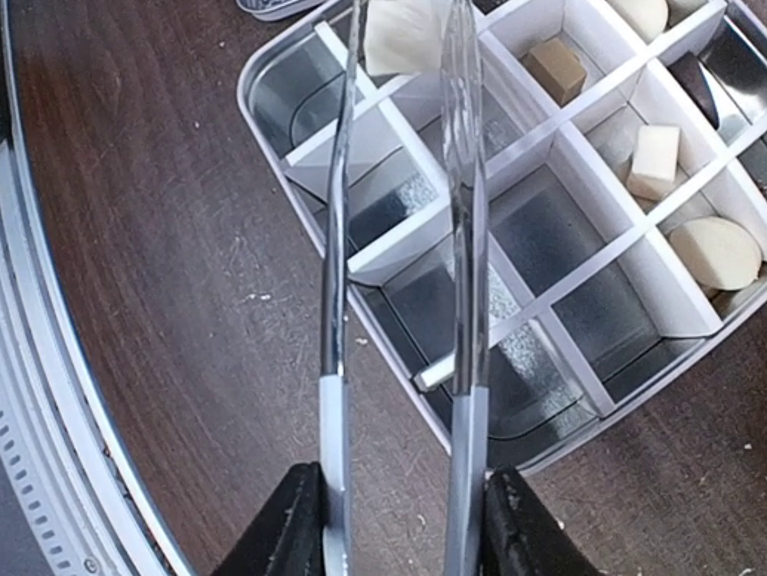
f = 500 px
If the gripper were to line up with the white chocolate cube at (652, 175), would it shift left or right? right
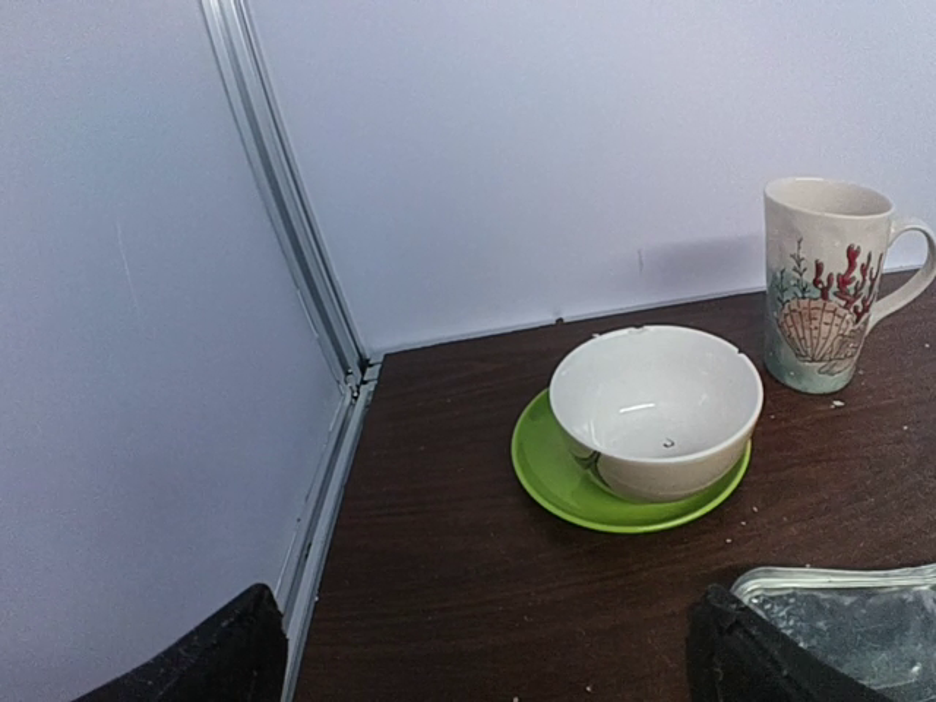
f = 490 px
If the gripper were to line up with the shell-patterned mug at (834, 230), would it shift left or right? right
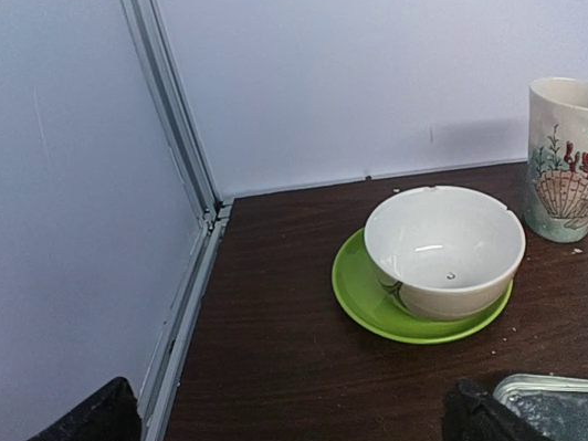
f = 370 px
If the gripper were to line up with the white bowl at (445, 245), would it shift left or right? right
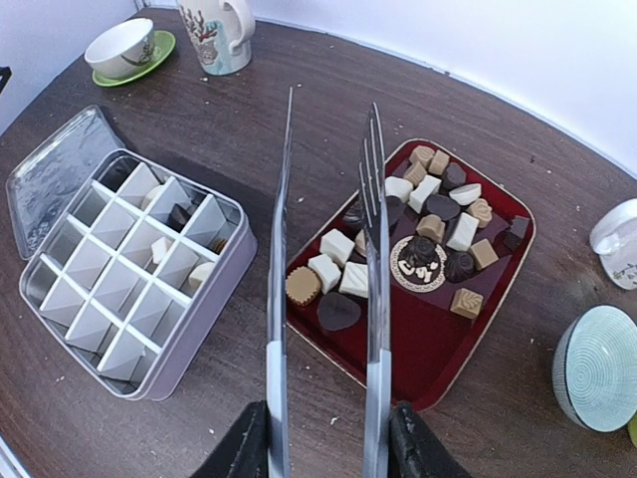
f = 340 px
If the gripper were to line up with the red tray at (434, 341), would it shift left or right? right
